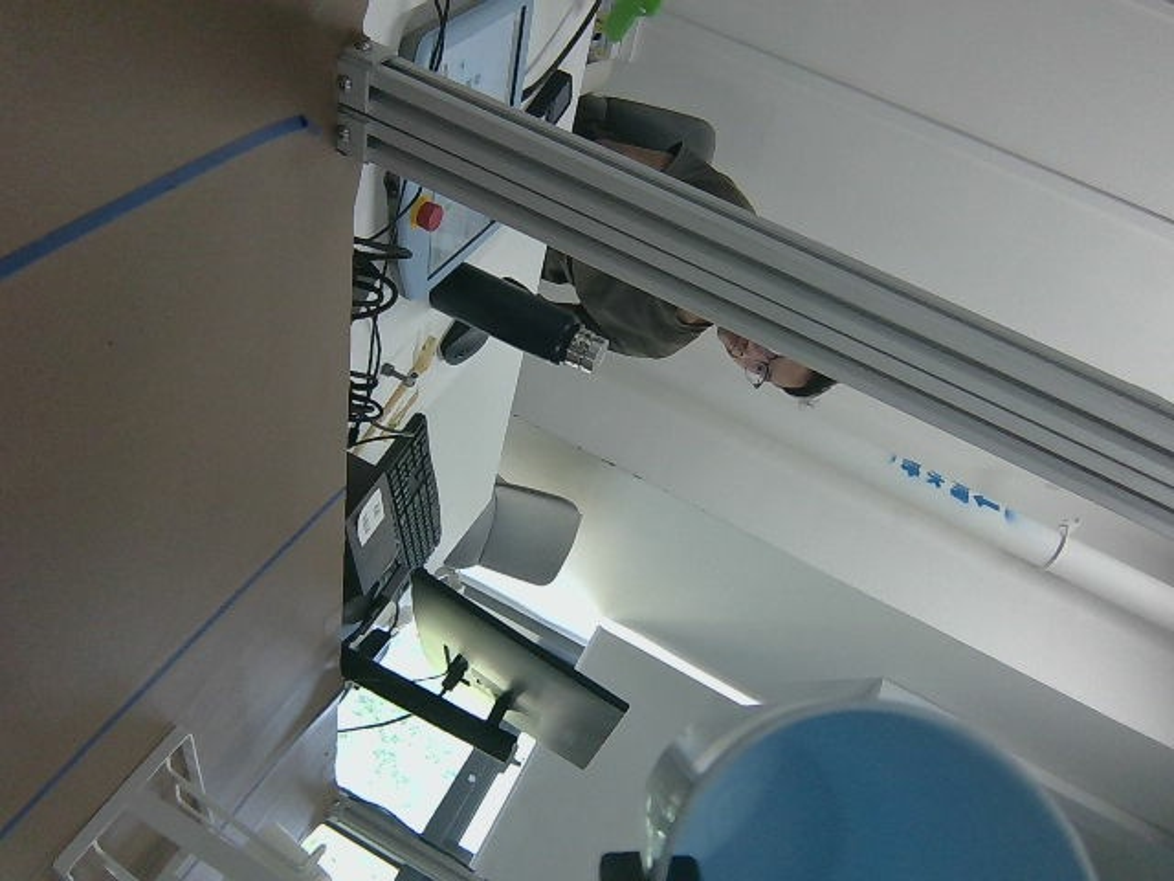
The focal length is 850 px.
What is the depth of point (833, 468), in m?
2.601
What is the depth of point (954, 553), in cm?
249.2
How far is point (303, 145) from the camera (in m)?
0.520
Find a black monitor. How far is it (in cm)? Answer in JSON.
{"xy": [532, 687], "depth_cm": 113.5}
